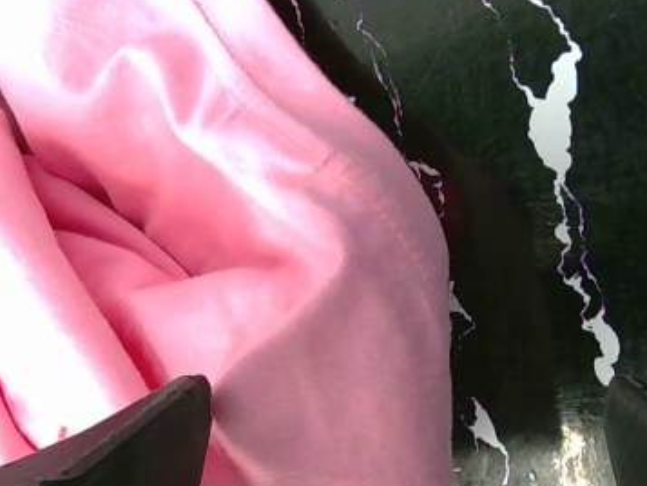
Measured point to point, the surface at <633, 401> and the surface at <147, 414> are 8.7 cm apart.
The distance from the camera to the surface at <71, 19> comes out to 21.5 cm.
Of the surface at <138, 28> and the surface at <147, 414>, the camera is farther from the surface at <138, 28>.
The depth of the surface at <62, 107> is 21.8 cm.
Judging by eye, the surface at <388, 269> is 15.7 cm from the camera.
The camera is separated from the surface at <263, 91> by 18.3 cm.
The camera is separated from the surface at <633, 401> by 12.5 cm.
